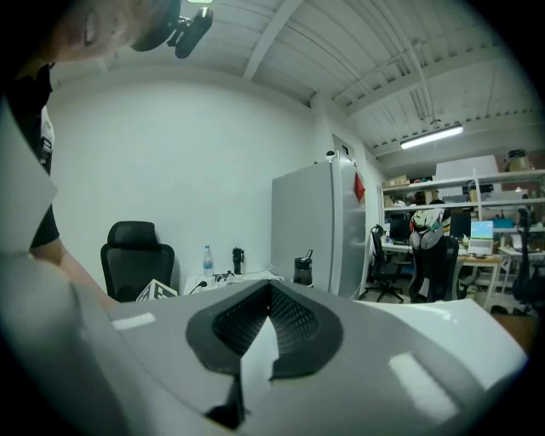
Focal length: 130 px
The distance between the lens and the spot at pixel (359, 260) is 76.6 cm.
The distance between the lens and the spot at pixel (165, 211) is 73.2 cm.
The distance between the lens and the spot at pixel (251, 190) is 102.7 cm.
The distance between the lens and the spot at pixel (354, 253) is 67.3 cm.
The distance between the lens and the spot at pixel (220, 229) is 90.7 cm.
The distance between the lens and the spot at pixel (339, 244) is 56.4 cm.
